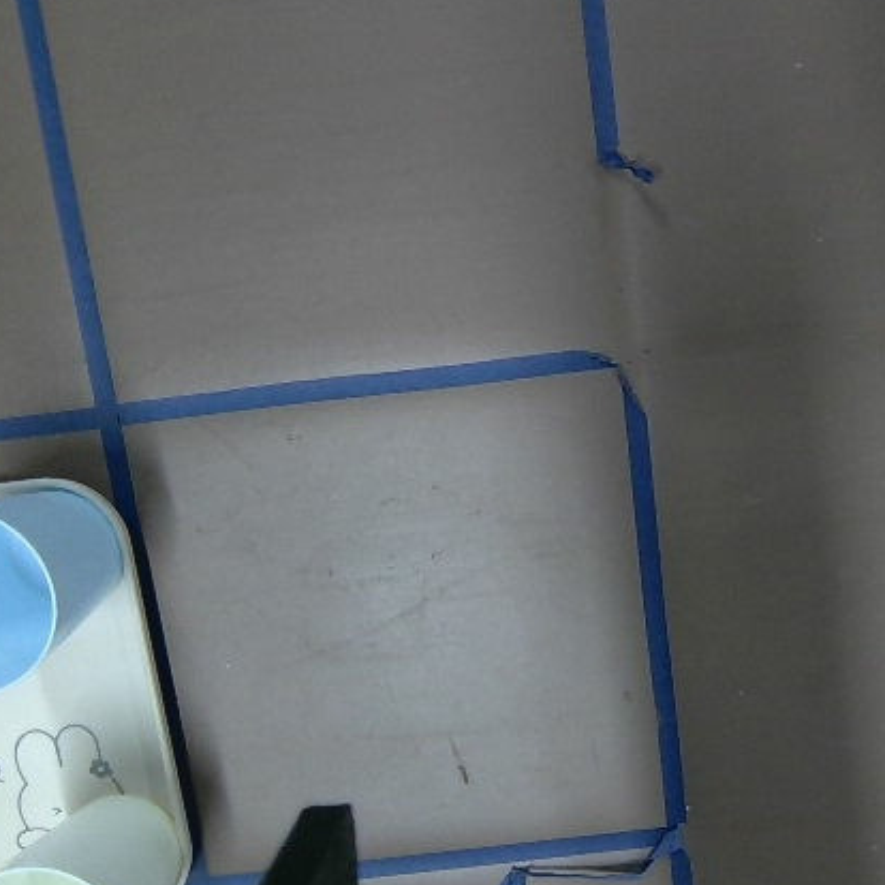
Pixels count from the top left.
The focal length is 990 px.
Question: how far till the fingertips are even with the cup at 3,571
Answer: approx. 11.5 inches

